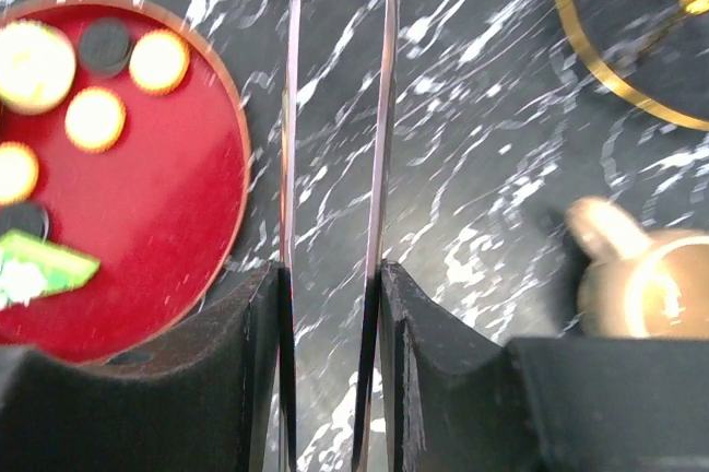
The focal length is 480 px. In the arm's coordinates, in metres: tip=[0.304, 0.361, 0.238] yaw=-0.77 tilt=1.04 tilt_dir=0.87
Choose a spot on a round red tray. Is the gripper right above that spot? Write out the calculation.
Round red tray: at (143, 201)
Where the gripper would land: (374, 282)
Offset right in the image ≈ -0.188 m
Offset up in the image ≈ 0.069 m
Image right, in the arm's axes = (cos(yaw), sin(yaw)) = (cos(-0.77), sin(-0.77)) = (0.718, -0.696)
Image up, in the arm's axes = (-sin(yaw), cos(yaw)) = (0.696, 0.718)
Move = offset right × image right + offset up × image up = -0.188 × (0.718, -0.696) + 0.069 × (0.696, 0.718) = (-0.087, 0.180) m
New position = tip + move = (0.304, 0.361) + (-0.087, 0.180) = (0.217, 0.541) m
Length of the move = √((-0.087)² + 0.180²) = 0.200 m
Lined up (within 0.02 m)? 0.200 ≥ 0.02, so no
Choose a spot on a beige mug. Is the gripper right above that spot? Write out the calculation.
Beige mug: at (676, 283)
Where the gripper would land: (374, 282)
Offset right in the image ≈ 0.214 m
Offset up in the image ≈ -0.004 m
Image right, in the arm's axes = (cos(yaw), sin(yaw)) = (cos(-0.77), sin(-0.77)) = (0.718, -0.696)
Image up, in the arm's axes = (-sin(yaw), cos(yaw)) = (0.696, 0.718)
Move = offset right × image right + offset up × image up = 0.214 × (0.718, -0.696) + (-0.004) × (0.696, 0.718) = (0.151, -0.152) m
New position = tip + move = (0.304, 0.361) + (0.151, -0.152) = (0.455, 0.209) m
Length of the move = √(0.151² + (-0.152)²) = 0.214 m
Lined up (within 0.02 m)? 0.214 ≥ 0.02, so no
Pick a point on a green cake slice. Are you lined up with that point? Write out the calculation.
Green cake slice: at (34, 269)
Where the gripper would land: (374, 282)
Offset right in the image ≈ -0.249 m
Offset up in the image ≈ 0.012 m
Image right, in the arm's axes = (cos(yaw), sin(yaw)) = (cos(-0.77), sin(-0.77)) = (0.718, -0.696)
Image up, in the arm's axes = (-sin(yaw), cos(yaw)) = (0.696, 0.718)
Move = offset right × image right + offset up × image up = -0.249 × (0.718, -0.696) + 0.012 × (0.696, 0.718) = (-0.170, 0.182) m
New position = tip + move = (0.304, 0.361) + (-0.170, 0.182) = (0.134, 0.543) m
Length of the move = √((-0.170)² + 0.182²) = 0.249 m
Lined up (within 0.02 m)? 0.249 ≥ 0.02, so no
